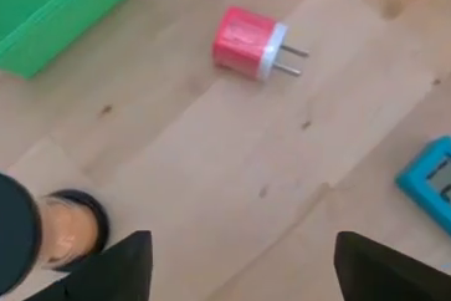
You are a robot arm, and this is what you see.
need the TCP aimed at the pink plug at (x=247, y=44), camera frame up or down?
Up.
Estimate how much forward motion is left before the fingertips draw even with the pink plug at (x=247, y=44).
Approximately 0.133 m.
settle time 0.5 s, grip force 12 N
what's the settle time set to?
The settle time is 0.5 s.
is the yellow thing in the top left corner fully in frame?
no, and it's green, not yellow
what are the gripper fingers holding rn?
nothing, they're empty
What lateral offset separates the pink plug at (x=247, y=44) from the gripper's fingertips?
0.012 m to the right.
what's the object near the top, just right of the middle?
a pink and white plug
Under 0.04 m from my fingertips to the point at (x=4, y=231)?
No.
